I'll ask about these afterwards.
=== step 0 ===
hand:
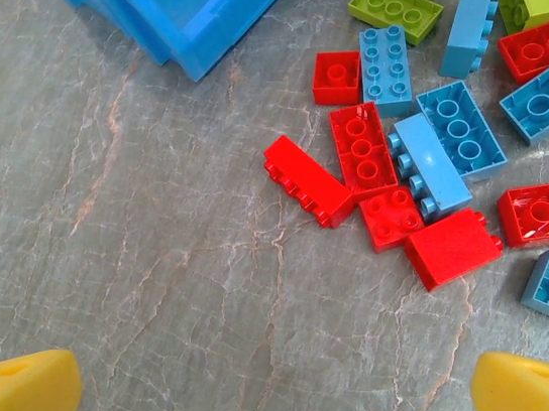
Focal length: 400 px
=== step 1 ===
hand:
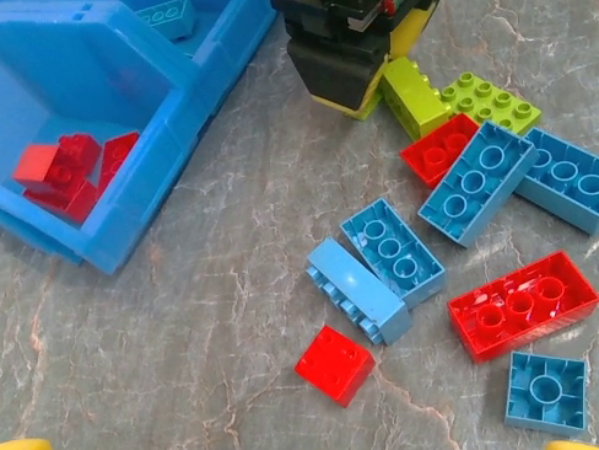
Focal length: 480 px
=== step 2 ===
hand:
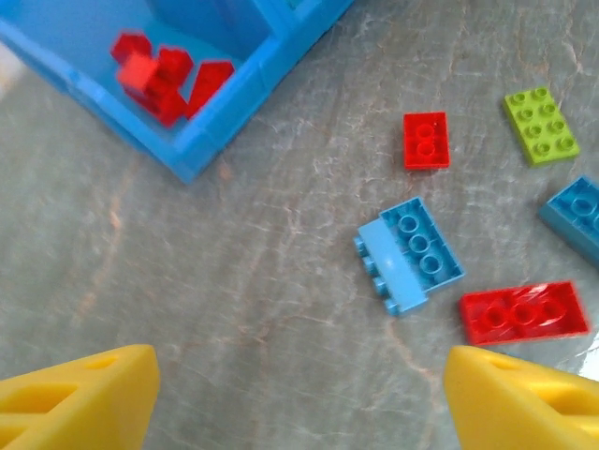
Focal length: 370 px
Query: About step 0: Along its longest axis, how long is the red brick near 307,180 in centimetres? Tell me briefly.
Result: close to 6.8 cm
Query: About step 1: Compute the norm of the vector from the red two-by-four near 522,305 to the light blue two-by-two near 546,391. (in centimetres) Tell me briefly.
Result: 4.5 cm or so.
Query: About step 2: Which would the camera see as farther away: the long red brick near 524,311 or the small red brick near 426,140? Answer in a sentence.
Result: My answer is the small red brick.
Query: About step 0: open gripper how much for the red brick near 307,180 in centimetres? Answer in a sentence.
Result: My estimate is 2.5 cm.
